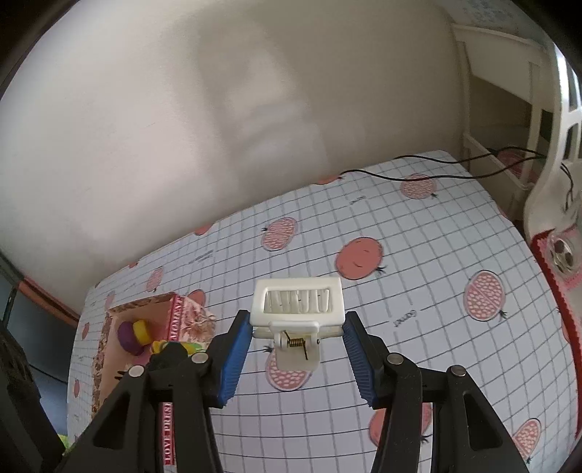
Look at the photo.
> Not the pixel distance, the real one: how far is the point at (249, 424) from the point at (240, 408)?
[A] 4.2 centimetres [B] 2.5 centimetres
[B]
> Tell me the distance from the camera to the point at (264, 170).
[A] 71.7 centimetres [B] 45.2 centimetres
[B]
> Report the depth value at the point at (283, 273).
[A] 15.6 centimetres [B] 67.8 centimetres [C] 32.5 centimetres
[C]
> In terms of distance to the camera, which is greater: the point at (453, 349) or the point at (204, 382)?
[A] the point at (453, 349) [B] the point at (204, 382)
[A]
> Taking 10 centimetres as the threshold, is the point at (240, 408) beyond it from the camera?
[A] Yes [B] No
[A]
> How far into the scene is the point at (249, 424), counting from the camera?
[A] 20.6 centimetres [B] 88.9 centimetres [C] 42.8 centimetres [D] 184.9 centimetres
[A]
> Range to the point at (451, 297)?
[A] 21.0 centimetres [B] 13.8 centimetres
[A]
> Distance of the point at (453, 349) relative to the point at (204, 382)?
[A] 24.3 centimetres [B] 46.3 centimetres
[A]
